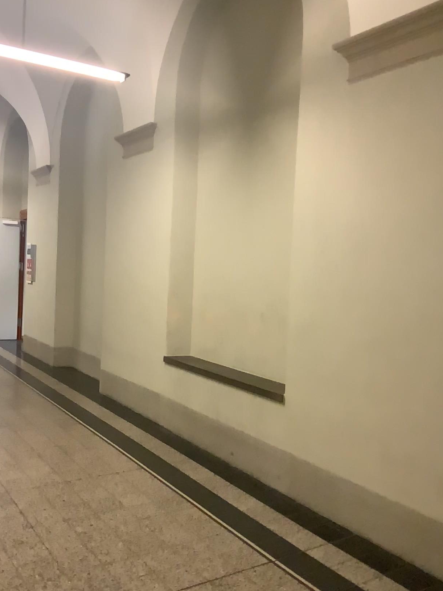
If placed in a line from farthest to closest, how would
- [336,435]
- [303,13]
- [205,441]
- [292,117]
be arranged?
[205,441]
[292,117]
[303,13]
[336,435]

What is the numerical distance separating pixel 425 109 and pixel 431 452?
188 cm

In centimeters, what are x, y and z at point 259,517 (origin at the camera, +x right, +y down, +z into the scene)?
(24, 140, 369)

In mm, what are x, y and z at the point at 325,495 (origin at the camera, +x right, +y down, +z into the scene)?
(676, 1304, 3794)

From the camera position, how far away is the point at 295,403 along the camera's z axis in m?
4.08

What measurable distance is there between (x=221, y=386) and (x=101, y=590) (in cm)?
223

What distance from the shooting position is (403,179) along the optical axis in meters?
3.29

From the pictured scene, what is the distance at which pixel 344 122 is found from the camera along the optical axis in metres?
3.69

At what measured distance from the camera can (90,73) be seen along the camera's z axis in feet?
13.9

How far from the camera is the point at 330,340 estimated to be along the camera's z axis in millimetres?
3787

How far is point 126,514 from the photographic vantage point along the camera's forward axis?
364 cm

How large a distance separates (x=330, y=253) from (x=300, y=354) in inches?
29.1

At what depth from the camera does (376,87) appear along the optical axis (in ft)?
11.4

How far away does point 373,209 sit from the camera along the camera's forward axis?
3.48 m

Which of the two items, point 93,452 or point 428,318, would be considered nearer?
point 428,318

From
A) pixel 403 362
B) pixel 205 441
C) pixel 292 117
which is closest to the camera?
pixel 403 362

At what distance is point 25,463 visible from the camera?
14.6 feet

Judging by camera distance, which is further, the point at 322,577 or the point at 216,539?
the point at 216,539

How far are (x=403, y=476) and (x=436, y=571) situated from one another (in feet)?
1.62

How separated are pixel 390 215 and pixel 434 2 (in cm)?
118

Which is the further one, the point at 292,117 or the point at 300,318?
the point at 292,117

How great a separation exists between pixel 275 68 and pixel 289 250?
5.20 ft

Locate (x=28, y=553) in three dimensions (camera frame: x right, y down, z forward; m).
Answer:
(-1.03, 1.37, 3.11)
